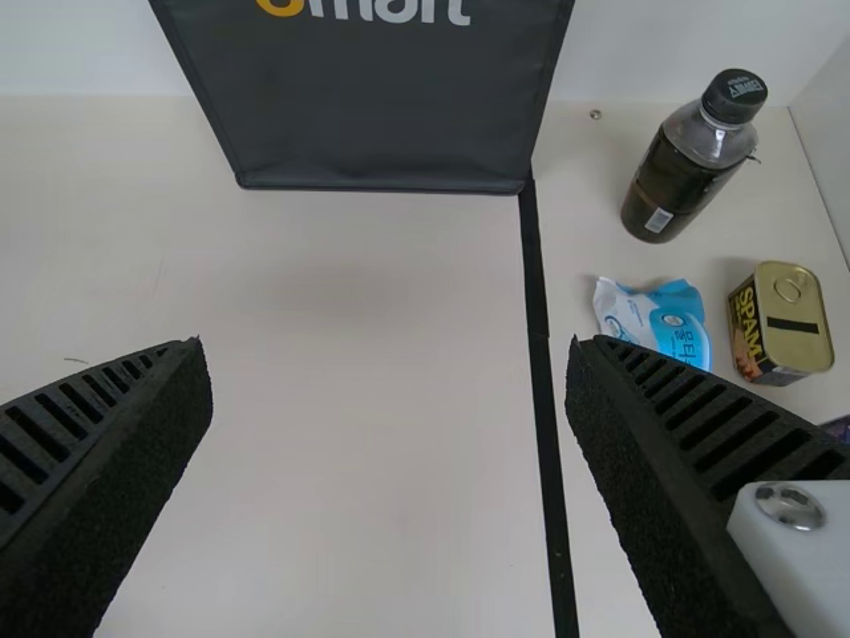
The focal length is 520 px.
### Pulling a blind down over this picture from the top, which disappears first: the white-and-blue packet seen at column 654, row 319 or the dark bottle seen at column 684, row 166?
The dark bottle

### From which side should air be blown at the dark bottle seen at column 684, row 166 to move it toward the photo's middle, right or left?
Right

